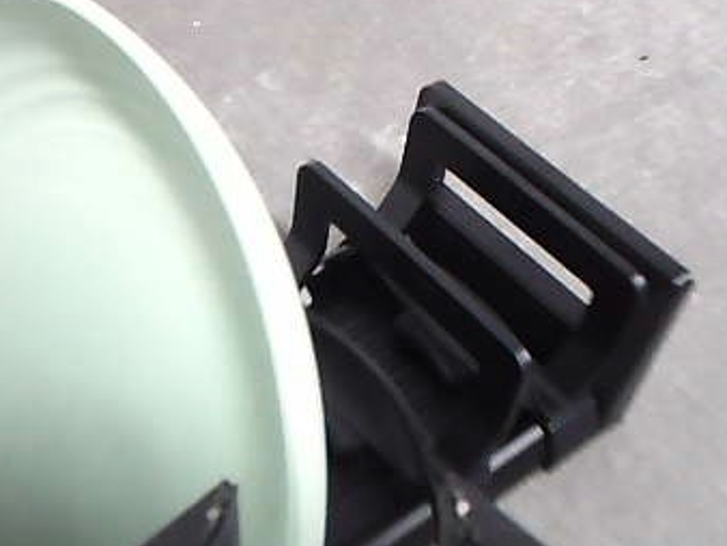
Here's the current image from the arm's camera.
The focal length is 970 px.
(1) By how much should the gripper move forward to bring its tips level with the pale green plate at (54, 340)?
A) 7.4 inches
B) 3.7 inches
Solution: B
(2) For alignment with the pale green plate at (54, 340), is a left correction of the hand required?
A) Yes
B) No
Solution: A
